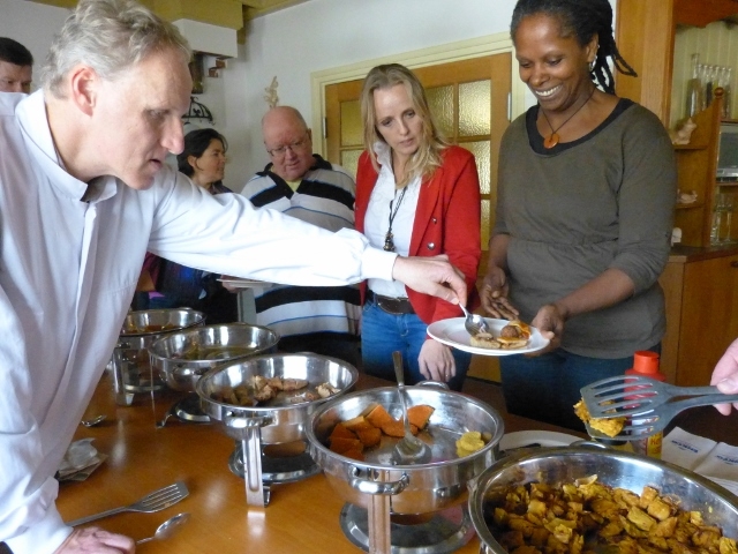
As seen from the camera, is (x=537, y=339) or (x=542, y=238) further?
(x=542, y=238)

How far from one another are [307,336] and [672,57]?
7.23ft

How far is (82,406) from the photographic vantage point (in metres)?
1.17

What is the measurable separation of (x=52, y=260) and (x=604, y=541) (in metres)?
1.01

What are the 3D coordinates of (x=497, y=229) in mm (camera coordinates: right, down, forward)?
(386, -144, 1791)

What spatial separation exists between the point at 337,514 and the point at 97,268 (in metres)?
0.65

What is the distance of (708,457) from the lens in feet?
3.77

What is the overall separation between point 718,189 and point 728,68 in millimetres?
733

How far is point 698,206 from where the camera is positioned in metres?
3.34

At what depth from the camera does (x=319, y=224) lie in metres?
2.21

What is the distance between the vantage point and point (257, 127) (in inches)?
182

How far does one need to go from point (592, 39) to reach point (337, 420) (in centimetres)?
110

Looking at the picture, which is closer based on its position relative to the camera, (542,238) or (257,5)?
(542,238)

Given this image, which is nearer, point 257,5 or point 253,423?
point 253,423

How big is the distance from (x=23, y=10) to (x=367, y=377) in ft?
11.4

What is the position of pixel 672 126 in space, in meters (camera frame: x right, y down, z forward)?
(1.69, -0.84, 3.31)

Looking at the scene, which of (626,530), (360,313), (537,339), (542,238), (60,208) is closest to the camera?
(626,530)

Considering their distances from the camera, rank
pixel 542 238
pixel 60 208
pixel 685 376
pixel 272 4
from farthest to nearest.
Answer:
pixel 272 4
pixel 685 376
pixel 542 238
pixel 60 208

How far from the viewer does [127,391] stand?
5.09 feet

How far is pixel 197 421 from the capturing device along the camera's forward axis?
1.42m

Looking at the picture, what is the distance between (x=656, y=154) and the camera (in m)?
1.40

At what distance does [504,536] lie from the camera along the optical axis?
83 cm

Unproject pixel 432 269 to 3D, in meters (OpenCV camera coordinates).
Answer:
(0.14, -0.02, 1.34)
